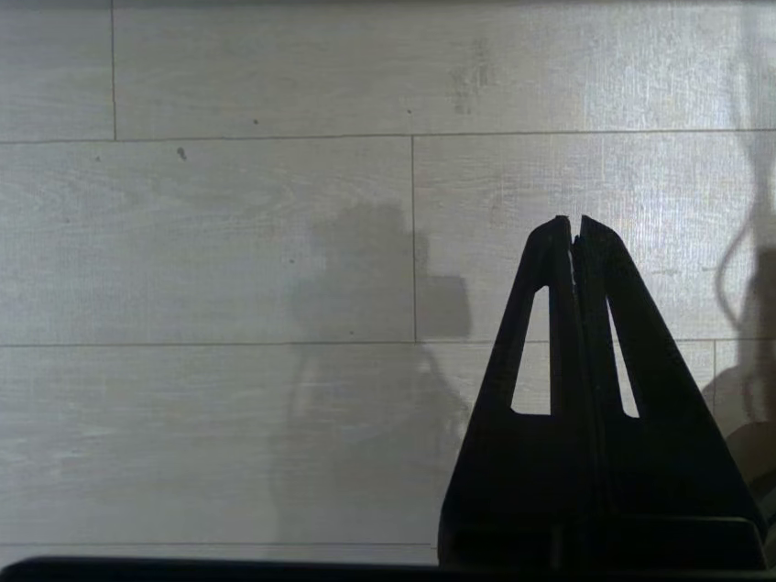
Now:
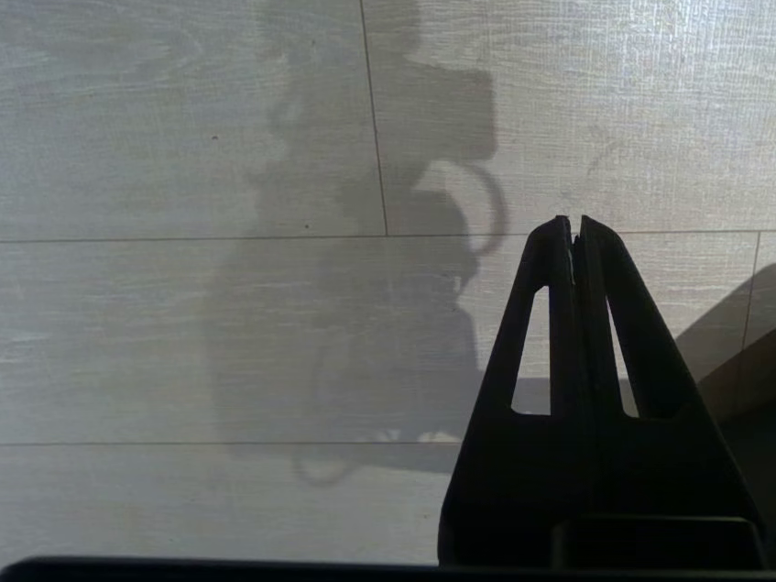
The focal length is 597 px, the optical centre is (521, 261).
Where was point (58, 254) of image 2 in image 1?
[145, 355]
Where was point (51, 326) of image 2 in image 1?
[121, 421]
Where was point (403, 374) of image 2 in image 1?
[418, 470]
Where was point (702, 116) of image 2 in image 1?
[659, 248]
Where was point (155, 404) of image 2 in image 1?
[192, 501]
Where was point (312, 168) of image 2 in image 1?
[363, 286]
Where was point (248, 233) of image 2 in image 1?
[304, 338]
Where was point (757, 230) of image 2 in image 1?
[712, 339]
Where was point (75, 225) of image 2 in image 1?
[166, 330]
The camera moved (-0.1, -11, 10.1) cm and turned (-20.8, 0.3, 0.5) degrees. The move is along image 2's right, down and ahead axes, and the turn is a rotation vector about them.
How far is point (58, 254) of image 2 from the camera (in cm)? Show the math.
Match in image 1: (145, 355)
Lens distortion: too large to triangulate
Depth by eye ~ 46.7 cm
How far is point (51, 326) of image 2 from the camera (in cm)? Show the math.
Match in image 1: (121, 421)
Lens distortion: too large to triangulate
Depth by eye ~ 49.4 cm
